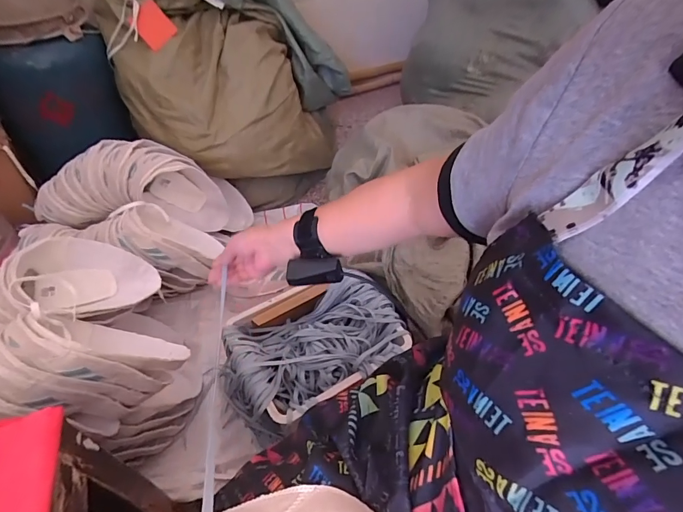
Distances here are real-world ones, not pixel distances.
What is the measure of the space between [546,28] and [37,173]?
5.025 ft

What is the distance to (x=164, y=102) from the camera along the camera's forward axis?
2.942 ft

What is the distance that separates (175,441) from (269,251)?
448mm

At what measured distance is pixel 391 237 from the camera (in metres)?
0.477

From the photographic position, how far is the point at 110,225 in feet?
2.589

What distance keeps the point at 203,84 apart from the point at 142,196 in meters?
0.314

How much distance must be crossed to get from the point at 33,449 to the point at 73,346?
0.719 ft

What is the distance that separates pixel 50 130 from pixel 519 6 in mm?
1372

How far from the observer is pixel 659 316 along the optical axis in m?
0.171

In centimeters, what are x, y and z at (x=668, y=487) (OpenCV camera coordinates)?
(11.6, 8.3, 15.2)

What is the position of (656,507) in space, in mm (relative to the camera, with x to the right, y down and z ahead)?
(112, 90, 151)

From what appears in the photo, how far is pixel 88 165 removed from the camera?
80.9cm

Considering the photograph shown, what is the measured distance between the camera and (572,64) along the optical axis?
0.741ft

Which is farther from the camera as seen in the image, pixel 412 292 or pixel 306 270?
pixel 412 292

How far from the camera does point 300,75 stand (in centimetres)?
119.6

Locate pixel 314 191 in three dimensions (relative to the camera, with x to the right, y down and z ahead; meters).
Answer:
(-0.097, -0.223, 1.329)

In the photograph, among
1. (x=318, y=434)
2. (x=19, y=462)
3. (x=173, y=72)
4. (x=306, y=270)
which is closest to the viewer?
(x=19, y=462)

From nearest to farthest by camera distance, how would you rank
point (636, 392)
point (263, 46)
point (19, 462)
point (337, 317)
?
point (636, 392) < point (19, 462) < point (337, 317) < point (263, 46)

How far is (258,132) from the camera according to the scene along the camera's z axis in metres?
1.051

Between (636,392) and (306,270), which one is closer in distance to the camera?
(636,392)

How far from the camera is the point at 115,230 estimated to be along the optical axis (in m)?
0.768

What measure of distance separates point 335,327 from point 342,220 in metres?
0.337

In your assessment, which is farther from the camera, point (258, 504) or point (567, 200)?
point (258, 504)
